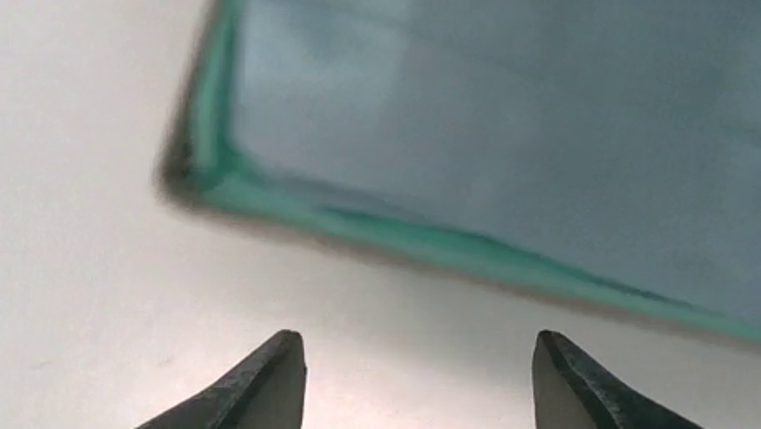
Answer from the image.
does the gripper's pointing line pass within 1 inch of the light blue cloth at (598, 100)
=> No.
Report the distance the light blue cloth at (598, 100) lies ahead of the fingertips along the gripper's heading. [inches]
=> Approx. 2.0 inches.
